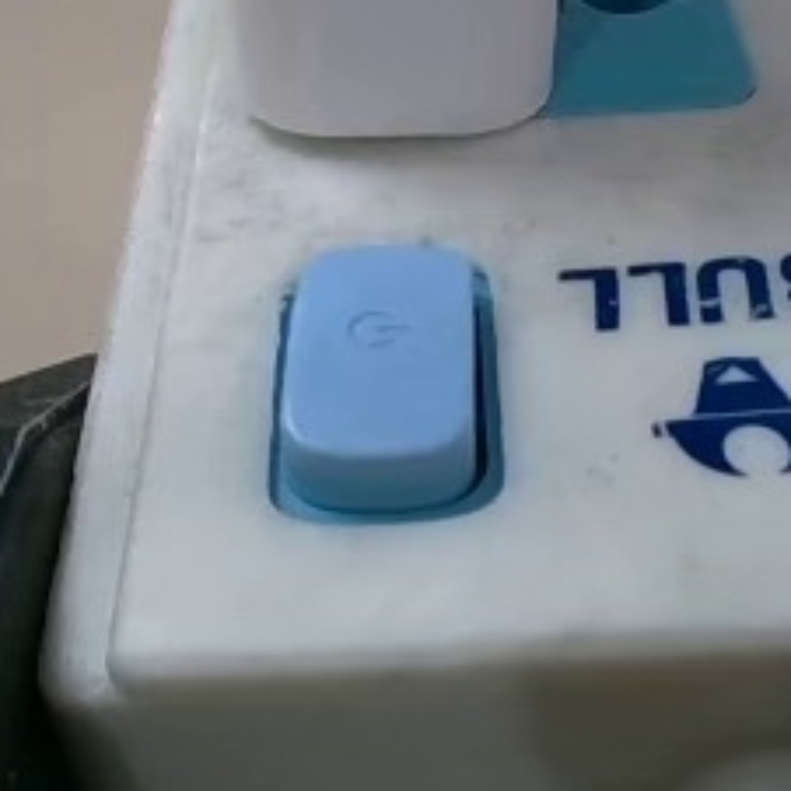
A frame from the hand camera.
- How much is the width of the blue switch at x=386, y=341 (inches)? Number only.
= 0.4
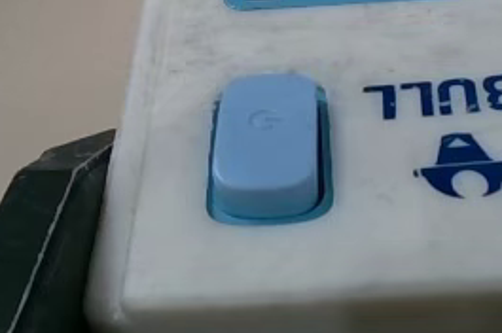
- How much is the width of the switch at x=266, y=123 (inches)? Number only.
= 0.4
